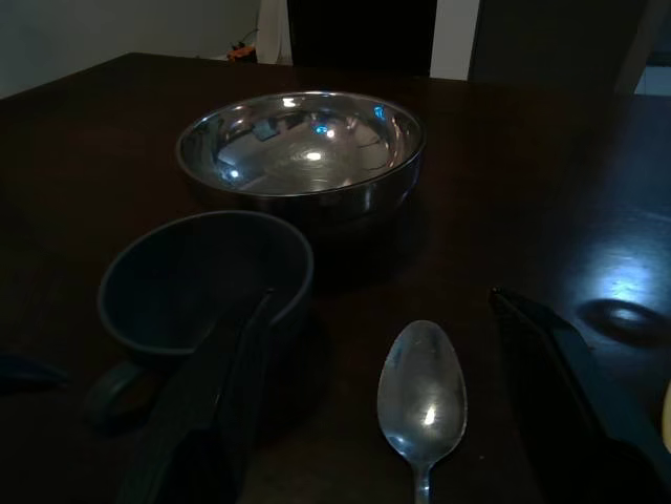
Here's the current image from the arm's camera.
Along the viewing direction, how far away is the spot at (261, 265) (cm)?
About 24 cm
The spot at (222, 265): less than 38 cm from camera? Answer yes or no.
Yes
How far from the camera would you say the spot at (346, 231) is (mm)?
About 258 mm
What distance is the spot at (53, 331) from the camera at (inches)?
About 10 in
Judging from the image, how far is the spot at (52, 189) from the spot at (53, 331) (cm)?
About 18 cm
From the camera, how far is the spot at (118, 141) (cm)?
About 44 cm
